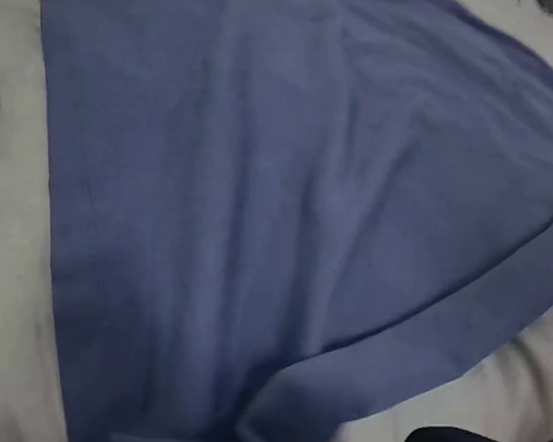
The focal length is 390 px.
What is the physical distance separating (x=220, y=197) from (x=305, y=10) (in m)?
0.281

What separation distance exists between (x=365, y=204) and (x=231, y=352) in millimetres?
103

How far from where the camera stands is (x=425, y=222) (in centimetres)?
20.4

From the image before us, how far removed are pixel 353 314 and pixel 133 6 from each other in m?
0.305

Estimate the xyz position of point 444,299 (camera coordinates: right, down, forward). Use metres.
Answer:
(0.080, 0.035, 0.175)

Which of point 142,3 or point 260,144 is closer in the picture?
point 260,144

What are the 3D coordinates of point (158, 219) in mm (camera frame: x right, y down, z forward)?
(-49, -1, 160)

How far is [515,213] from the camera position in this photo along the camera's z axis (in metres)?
0.234

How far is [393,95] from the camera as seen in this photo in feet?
0.938

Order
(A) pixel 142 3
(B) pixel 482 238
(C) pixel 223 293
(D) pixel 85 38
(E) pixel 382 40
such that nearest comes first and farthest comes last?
(C) pixel 223 293 → (B) pixel 482 238 → (D) pixel 85 38 → (A) pixel 142 3 → (E) pixel 382 40

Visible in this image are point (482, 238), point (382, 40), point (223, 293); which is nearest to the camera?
point (223, 293)

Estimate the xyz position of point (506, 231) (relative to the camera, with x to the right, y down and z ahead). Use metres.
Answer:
(0.142, 0.005, 0.220)

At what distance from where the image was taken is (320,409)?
0.423ft

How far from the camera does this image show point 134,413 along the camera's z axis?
0.112m

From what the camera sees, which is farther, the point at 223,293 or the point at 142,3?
the point at 142,3

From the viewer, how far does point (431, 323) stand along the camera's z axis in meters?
0.165

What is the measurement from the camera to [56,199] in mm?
154

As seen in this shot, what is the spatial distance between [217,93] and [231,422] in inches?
7.16

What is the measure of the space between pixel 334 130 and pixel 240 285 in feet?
0.403

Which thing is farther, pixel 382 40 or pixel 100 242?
pixel 382 40

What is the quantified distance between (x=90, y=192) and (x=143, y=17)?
199mm

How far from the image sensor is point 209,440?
11.6 cm

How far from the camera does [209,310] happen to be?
5.58 inches
